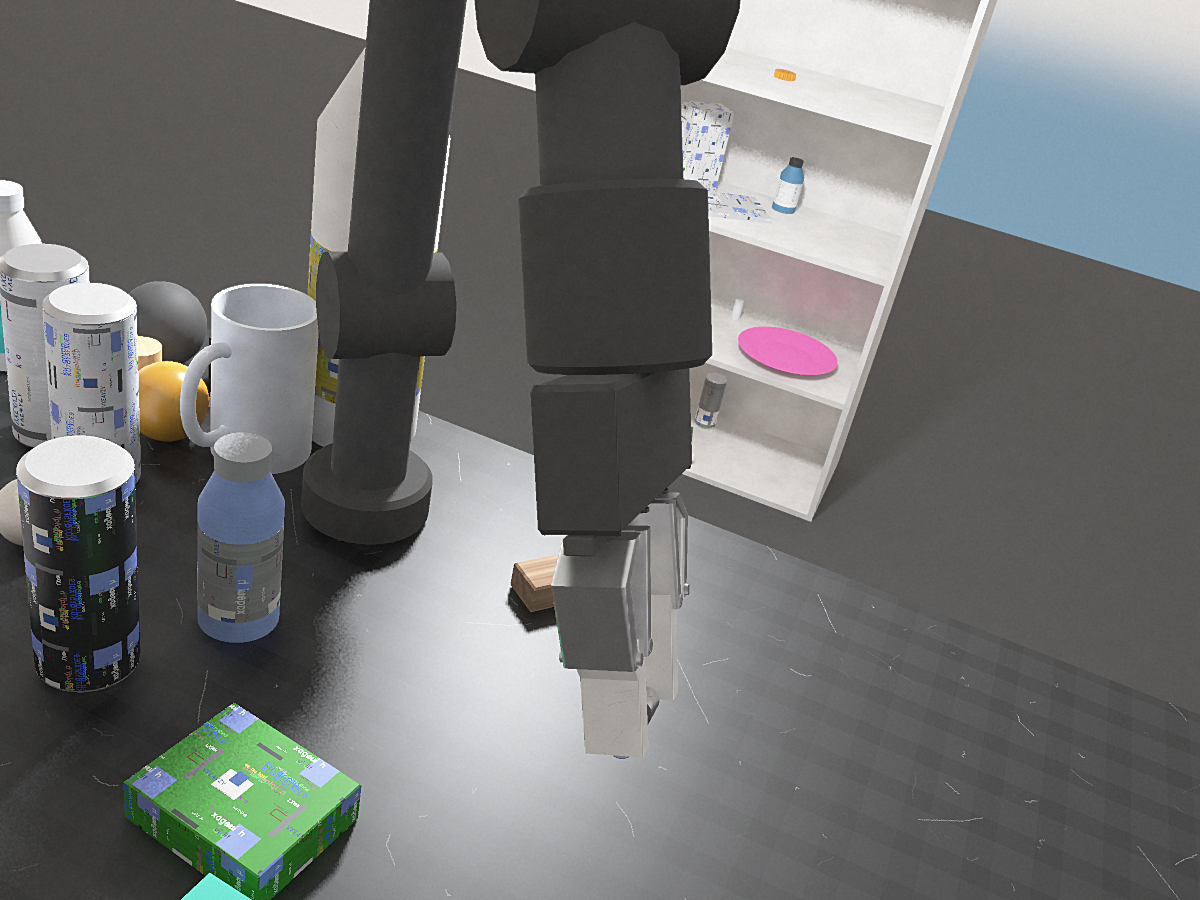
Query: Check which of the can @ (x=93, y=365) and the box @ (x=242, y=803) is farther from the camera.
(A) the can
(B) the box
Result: A
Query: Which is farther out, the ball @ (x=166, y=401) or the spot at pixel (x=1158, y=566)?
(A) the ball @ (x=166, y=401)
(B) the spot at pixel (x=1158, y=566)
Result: B
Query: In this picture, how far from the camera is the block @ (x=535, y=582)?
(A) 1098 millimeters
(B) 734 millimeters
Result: B
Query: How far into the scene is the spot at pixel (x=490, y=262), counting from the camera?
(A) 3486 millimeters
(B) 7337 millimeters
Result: A
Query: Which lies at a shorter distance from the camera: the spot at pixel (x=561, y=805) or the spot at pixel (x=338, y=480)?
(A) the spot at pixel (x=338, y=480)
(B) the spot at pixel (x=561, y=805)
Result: B
